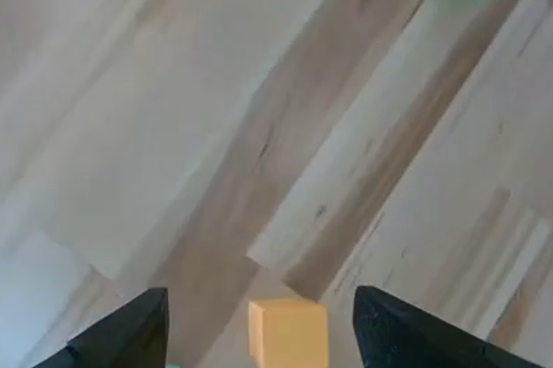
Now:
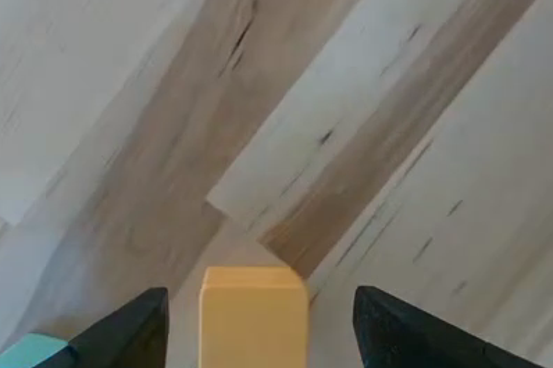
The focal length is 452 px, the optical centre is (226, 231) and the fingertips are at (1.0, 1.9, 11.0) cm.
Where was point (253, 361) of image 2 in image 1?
[298, 354]
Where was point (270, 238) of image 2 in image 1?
[289, 278]
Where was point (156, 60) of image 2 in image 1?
[209, 165]
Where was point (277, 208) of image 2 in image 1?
[292, 259]
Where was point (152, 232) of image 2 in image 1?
[210, 279]
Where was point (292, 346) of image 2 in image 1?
[321, 343]
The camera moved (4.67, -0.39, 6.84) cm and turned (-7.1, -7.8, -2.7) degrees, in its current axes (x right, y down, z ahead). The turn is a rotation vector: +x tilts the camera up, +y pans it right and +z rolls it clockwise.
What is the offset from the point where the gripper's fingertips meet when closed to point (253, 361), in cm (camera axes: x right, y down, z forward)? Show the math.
Same point in image 1: (298, 354)
Lens distortion: small
Corrected for the turn = (298, 354) rotated by (7.1, 7.8, 2.7) degrees = (355, 303)
Parallax in x = 355 - 253 = 102 px
Pixels from centre = 355 - 226 = 129 px
Depth = (focal length * move right - pixels from centre * move ahead) / parallax = (452 * 4.67 - 129 * 6.84) / 102 = (2110.84 - 882.36) / 102 = 1228.48 / 102 = 12.0 cm
Right of the camera = (x - centre x) * depth / focal length = (253 - 226) * 12.0 / 452 = 0.7 cm
Down from the camera = (y - centre y) * depth / focal length = (361 - 231) * 12.0 / 452 = 3.5 cm
From the fingertips = (right, down, depth) - fingertips = (0.7, 3.5, 12.0) - (1.0, 1.9, 11.0) = (-0.3, 1.6, 1.0) cm
Is that point where the fingertips would close? no
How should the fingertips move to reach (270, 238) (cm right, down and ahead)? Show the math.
Same point in image 1: (289, 278)
Lens distortion: small
Corrected for the turn = (289, 278) rotated by (7.1, 7.8, 2.7) degrees = (352, 227)
Parallax in x = 352 - 270 = 82 px
Pixels from centre = 352 - 226 = 126 px
Depth = (focal length * move right - pixels from centre * move ahead) / parallax = (452 * 4.67 - 126 * 6.84) / 82 = (2110.84 - 861.84) / 82 = 1249 / 82 = 15.2 cm
Right of the camera = (x - centre x) * depth / focal length = (270 - 226) * 15.2 / 452 = 1.5 cm
Down from the camera = (y - centre y) * depth / focal length = (238 - 231) * 15.2 / 452 = 0.2 cm
From the fingertips = (right, down, depth) - fingertips = (1.5, 0.2, 15.2) - (1.0, 1.9, 11.0) = (0.5, -1.7, 4.2) cm
Is that point where the fingertips would close? no
